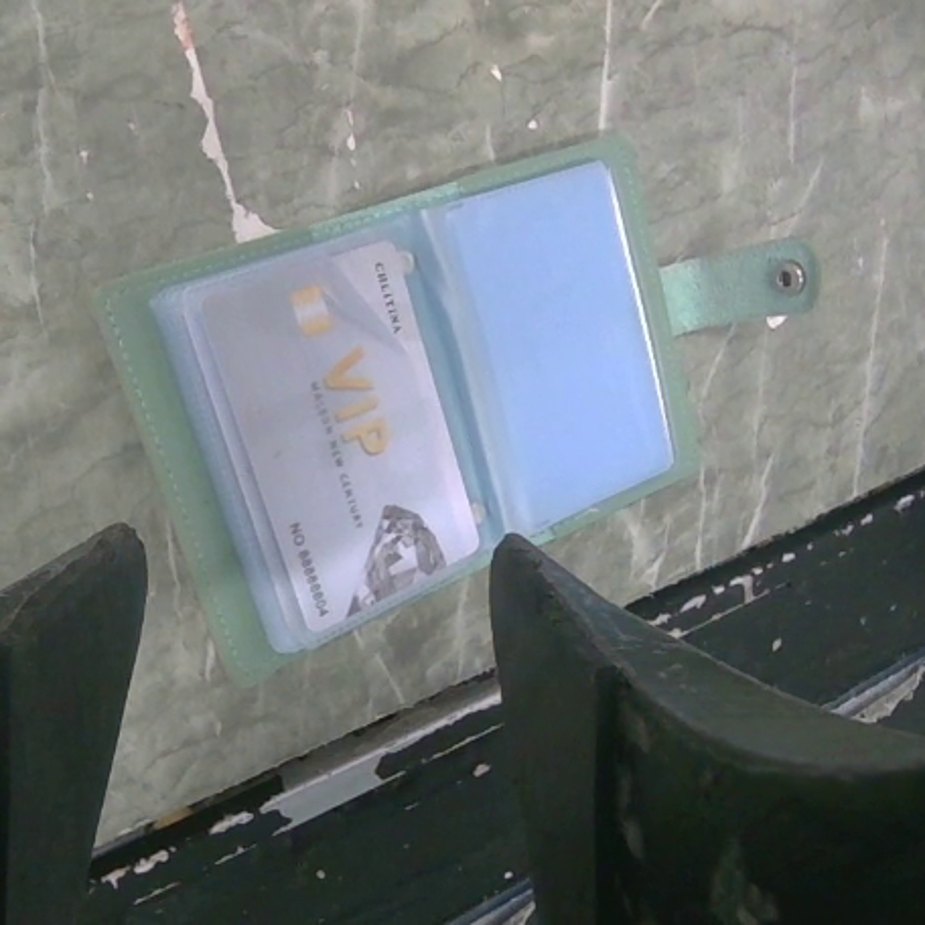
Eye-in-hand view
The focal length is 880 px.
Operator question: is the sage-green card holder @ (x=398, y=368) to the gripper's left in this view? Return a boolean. false
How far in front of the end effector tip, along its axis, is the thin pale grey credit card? 49 mm
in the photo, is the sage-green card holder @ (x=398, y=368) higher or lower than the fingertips higher
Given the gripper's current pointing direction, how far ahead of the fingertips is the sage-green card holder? 74 mm
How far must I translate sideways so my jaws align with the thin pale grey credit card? right by 7 mm
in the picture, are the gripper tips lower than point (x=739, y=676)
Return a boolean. false
